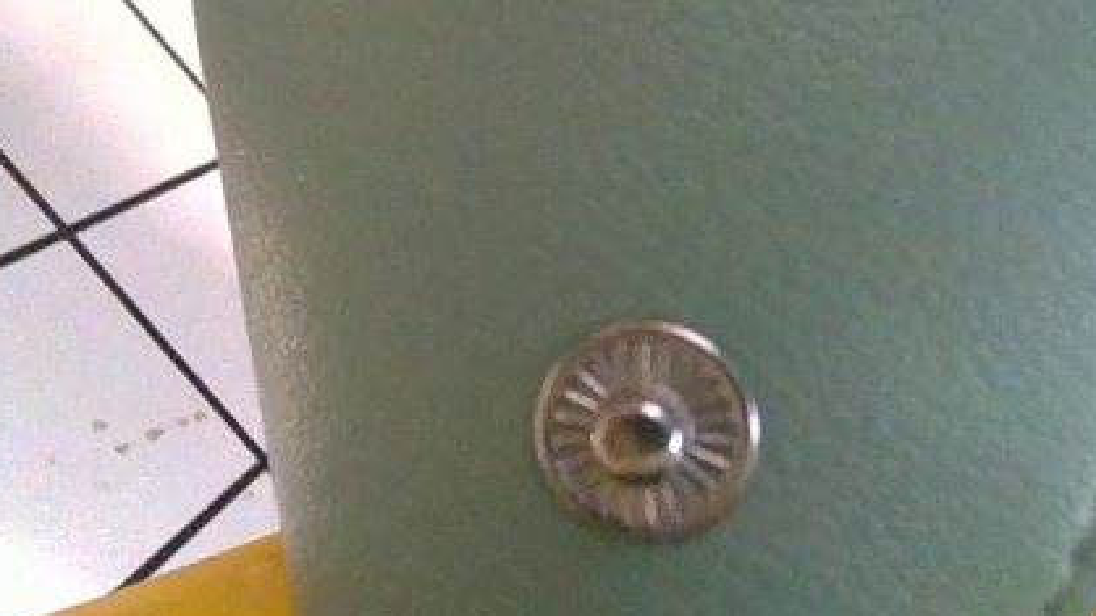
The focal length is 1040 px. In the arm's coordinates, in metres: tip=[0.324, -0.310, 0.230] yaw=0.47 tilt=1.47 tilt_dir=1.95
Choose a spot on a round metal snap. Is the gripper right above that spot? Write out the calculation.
Round metal snap: at (646, 428)
Where the gripper would land: below the picture
Gap right in the picture ≈ -0.028 m
Gap up in the picture ≈ -0.024 m, ignoring height (the point only appears above the landing spot because of the viewpoint)
Picture right, in the arm's axes = (cos(yaw), sin(yaw)) = (cos(0.47), sin(0.47)) = (0.892, 0.453)
Picture up, in the arm's axes = (-sin(yaw), cos(yaw)) = (-0.453, 0.892)
Move = gap right × picture right + gap up × picture up = -0.028 × (0.892, 0.453) + (-0.024) × (-0.453, 0.892) = (-0.014, -0.034) m
New position = tip + move = (0.324, -0.310) + (-0.014, -0.034) = (0.310, -0.344) m
Distance to move = √((-0.014)² + (-0.034)²) = 0.037 m
Lined up (within 0.02 m)? 0.037 ≥ 0.02, so no
